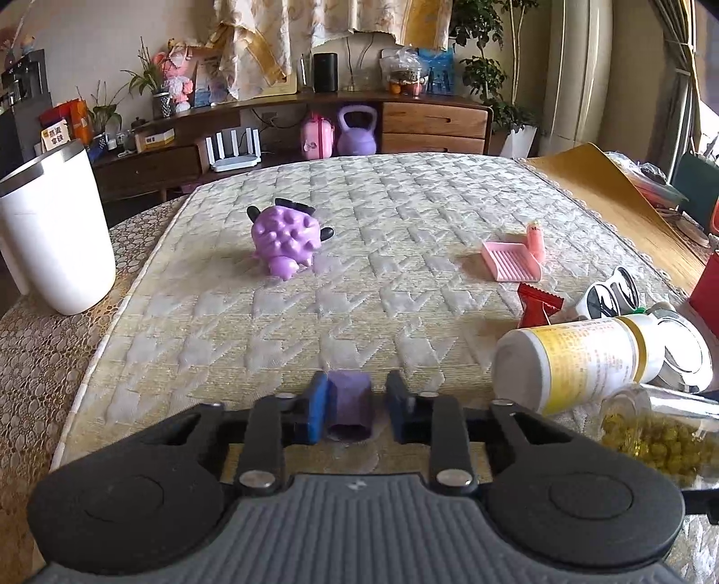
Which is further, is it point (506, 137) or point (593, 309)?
point (506, 137)

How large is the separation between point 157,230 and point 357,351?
277mm

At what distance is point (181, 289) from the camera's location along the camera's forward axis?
0.233 m

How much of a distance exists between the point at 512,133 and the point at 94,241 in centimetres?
165.6

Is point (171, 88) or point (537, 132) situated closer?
point (171, 88)

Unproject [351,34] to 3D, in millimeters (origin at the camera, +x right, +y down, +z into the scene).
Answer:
(-26, -1275, 1253)

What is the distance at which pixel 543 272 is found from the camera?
254 millimetres

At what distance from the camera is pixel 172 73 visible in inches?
48.26

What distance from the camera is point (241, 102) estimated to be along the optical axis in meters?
1.341

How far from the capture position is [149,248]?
29.1cm

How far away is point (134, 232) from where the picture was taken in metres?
0.322

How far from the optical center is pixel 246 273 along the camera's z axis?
0.249 metres

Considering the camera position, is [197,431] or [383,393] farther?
[383,393]

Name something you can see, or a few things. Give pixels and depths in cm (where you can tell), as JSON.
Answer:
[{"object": "small purple block", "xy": [349, 401]}, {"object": "purple spiky toy", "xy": [284, 238], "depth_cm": 22.5}]

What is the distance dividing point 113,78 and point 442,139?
1.845 metres

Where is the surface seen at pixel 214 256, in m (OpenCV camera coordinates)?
(-0.121, -0.036, 0.268)

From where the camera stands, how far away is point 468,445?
0.230ft

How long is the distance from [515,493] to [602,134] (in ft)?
6.636
